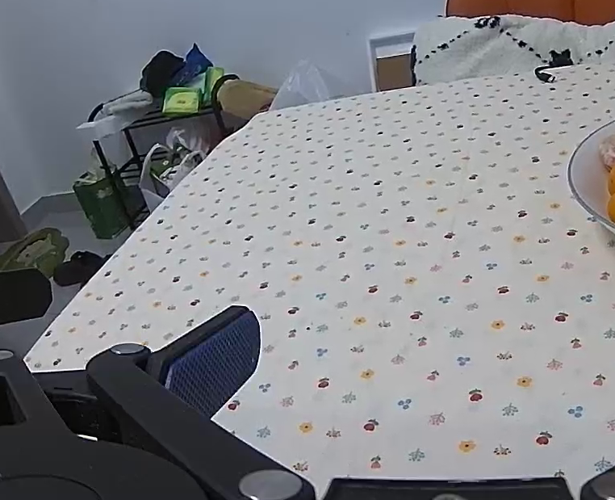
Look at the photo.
Q1. Please tell me the depth of the spot at pixel [227, 177] as seen from the camera. Use centimeters.
A1. 66.4 cm

Q2. What's the spatial distance between the spot at pixel [8, 153] and the spot at pixel [81, 8] (centimeters)?
A2. 91.4 cm

Q3. What's the camera depth reading for the spot at pixel [8, 153] (centimeters)?
A3. 275.6 cm

Q4. Estimate the real-world distance between the spot at pixel [222, 252] and the spot at pixel [227, 177]. Use centimeters.
A4. 16.5 cm

Q5. depth check: the spot at pixel [222, 252] vs the spot at pixel [81, 8], which is farther
A5. The spot at pixel [81, 8]

Q6. Range to the spot at pixel [216, 244] (centimeters)?
A6. 53.5 cm

